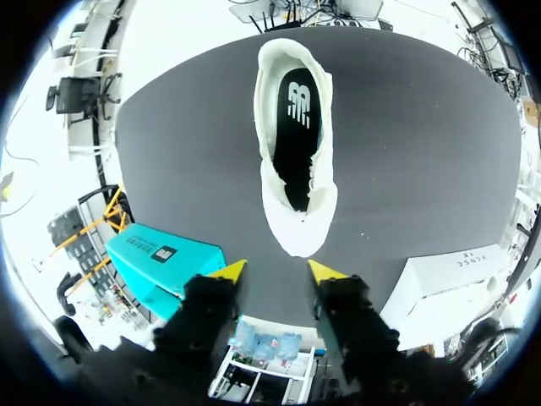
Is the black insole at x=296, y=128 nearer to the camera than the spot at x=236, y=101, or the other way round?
black insole at x=296, y=128
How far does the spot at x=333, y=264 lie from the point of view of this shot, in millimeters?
316
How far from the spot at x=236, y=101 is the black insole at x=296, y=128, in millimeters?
126
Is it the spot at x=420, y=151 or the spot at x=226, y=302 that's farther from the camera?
spot at x=420, y=151
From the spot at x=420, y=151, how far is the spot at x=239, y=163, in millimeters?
302
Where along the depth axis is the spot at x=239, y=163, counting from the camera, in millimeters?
295
